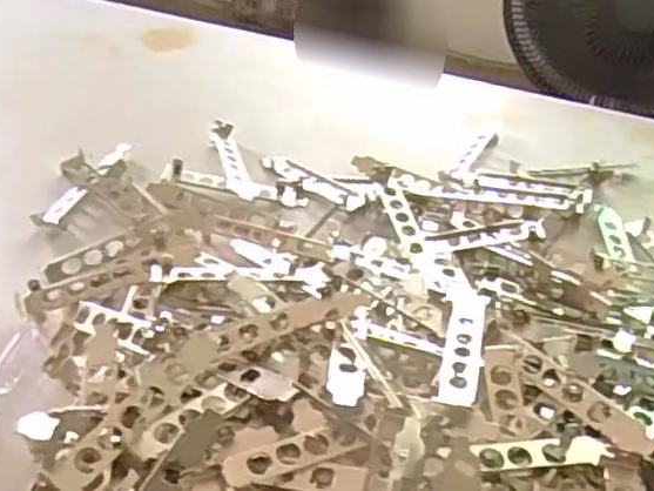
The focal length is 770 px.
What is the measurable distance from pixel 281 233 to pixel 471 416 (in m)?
0.233

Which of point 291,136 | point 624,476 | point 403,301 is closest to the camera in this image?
point 624,476

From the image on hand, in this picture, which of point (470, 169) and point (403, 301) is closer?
point (403, 301)

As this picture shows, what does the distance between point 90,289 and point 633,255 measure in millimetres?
402

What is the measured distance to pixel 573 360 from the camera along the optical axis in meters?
0.448

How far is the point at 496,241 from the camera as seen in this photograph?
57.2 cm

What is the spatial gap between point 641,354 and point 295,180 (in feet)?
1.030

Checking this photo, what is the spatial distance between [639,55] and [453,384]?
0.805 m

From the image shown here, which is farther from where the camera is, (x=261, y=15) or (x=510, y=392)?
(x=261, y=15)

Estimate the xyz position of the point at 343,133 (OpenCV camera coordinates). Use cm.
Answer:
(1.6, -10.6, 72.5)

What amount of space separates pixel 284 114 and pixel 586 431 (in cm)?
44.8

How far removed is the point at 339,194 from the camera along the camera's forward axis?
62.3 centimetres

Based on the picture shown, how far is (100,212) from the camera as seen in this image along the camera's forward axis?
0.610 m

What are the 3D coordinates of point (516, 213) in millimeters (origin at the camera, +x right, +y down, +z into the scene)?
(154, -26, 624)

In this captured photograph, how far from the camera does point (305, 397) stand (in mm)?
415

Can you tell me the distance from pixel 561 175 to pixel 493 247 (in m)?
0.148

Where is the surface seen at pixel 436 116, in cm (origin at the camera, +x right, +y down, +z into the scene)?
(10.7, -12.6, 75.3)

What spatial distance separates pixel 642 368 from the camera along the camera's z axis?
463mm

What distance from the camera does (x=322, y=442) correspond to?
395mm

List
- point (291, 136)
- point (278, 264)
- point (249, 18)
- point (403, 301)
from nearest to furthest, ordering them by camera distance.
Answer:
point (403, 301) < point (278, 264) < point (291, 136) < point (249, 18)

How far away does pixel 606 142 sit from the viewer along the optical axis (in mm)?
735

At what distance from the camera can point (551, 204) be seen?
2.081 feet

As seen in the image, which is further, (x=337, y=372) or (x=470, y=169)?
(x=470, y=169)
